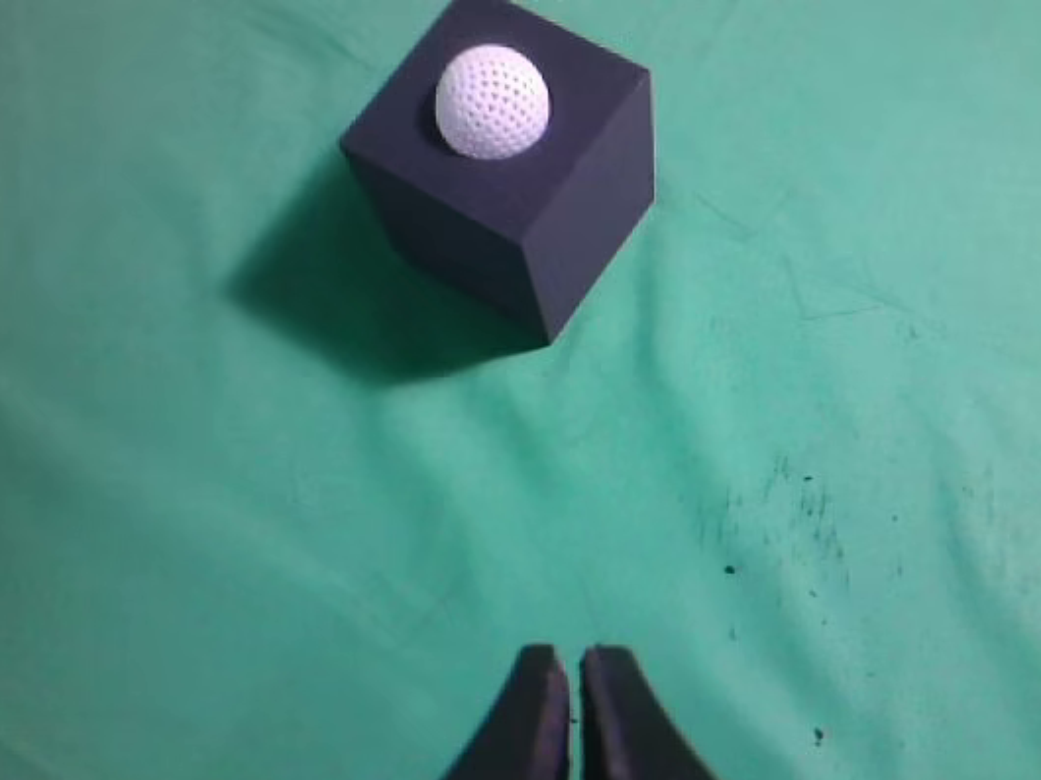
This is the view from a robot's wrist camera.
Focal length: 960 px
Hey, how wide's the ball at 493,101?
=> I'd estimate 3.9 cm.
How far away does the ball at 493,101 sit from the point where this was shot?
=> Around 33.1 cm.
